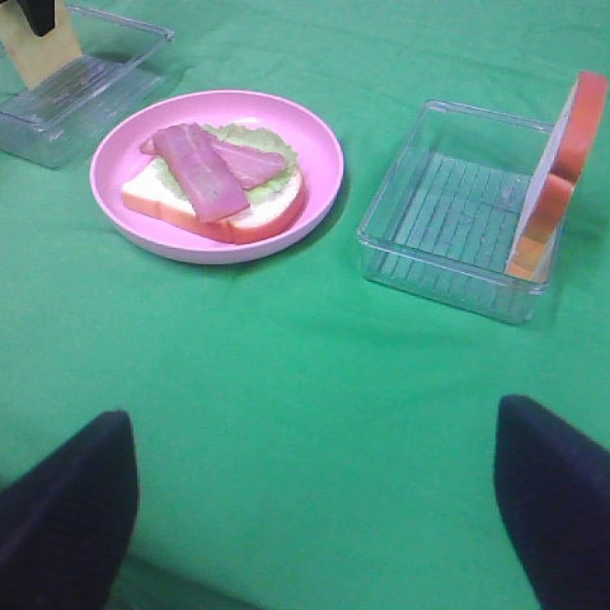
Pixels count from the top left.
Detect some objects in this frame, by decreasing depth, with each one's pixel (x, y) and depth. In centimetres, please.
- green lettuce leaf: [267, 140], 54.3 cm
- pink plate: [117, 159], 53.9 cm
- clear plastic basket: [441, 225], 51.4 cm
- pink ham slice: [252, 167], 51.0 cm
- bread slice: [276, 203], 49.6 cm
- pink ham slice: [214, 193], 48.6 cm
- bread slice: [548, 196], 41.5 cm

